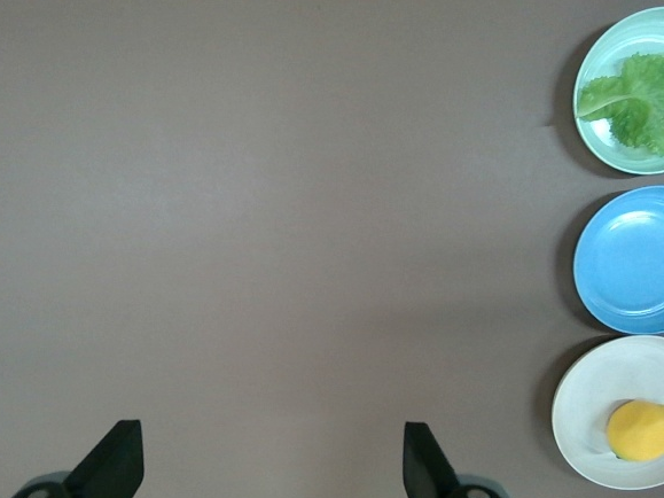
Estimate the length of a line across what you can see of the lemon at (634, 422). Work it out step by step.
Physical size ≈ 7.8 cm
Opposite edges: (634, 401), (634, 460)
Apparent size = 460 − 401 = 59 px
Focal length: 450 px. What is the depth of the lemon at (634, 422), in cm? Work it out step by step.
Distance from the camera = focal length × physical size ÷ apparent size = 450 × 7.8 ÷ 59 = 59.5 cm
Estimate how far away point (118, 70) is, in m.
0.596
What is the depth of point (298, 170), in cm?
60.4
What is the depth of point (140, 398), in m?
0.659
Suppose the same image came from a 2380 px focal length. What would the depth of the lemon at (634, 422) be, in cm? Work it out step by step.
Distance from the camera = focal length × physical size ÷ apparent size = 2380 × 7.8 ÷ 59 = 314.6 cm
